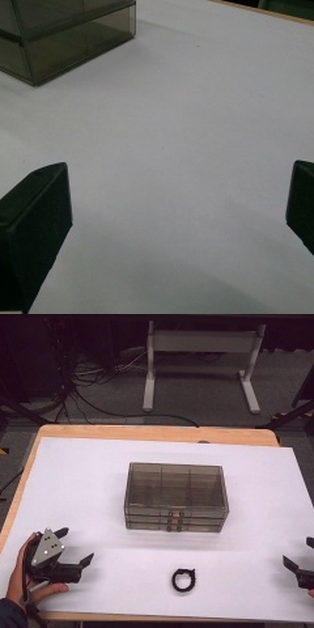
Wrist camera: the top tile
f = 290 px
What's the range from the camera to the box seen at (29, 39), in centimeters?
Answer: 19.8
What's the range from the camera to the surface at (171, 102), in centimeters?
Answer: 21.7
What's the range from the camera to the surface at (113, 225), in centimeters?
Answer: 13.8
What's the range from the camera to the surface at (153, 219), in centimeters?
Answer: 14.2
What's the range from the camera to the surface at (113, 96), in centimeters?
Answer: 21.8
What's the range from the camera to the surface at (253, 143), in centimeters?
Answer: 18.8
